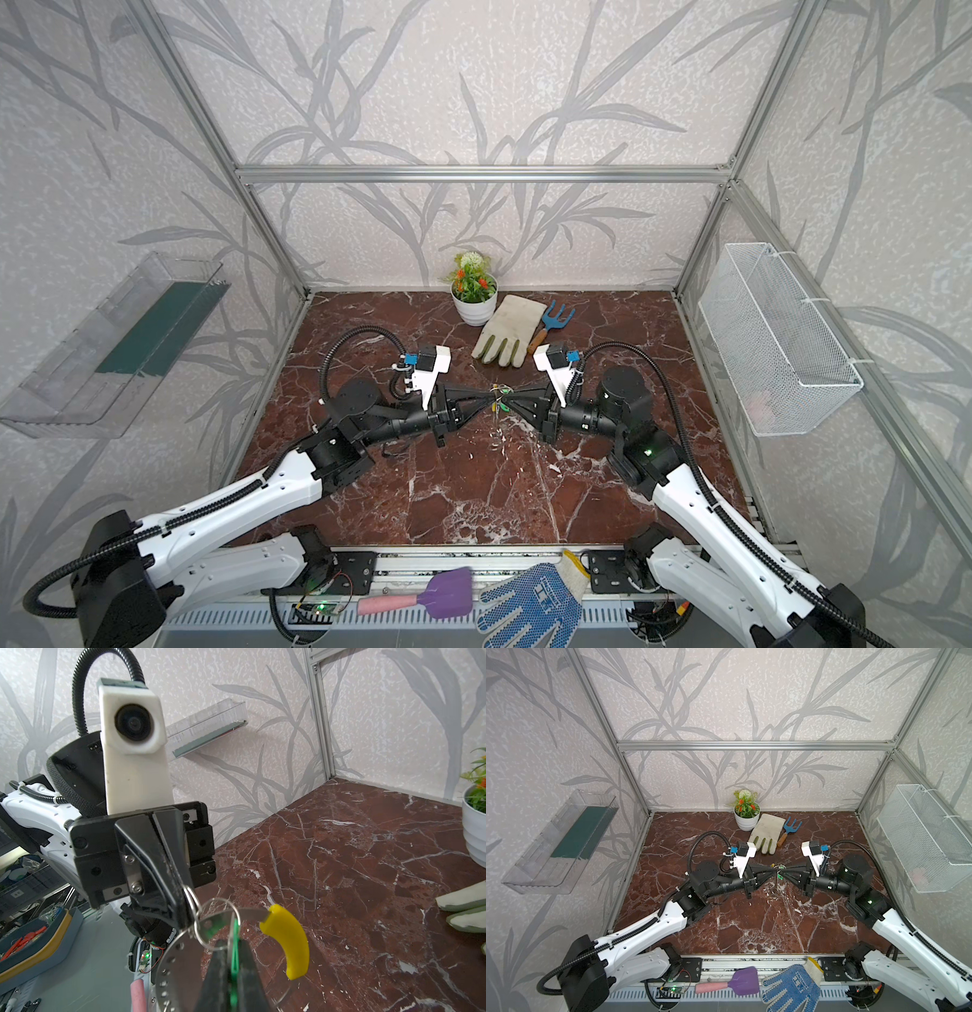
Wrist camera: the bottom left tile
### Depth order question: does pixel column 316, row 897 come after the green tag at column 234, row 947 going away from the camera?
Yes.

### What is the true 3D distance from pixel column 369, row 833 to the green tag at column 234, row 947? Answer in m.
0.563

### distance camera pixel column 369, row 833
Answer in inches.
21.4

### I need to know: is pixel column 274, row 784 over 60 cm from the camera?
Yes.

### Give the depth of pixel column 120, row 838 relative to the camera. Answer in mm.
128

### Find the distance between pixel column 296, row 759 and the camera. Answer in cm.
83.1

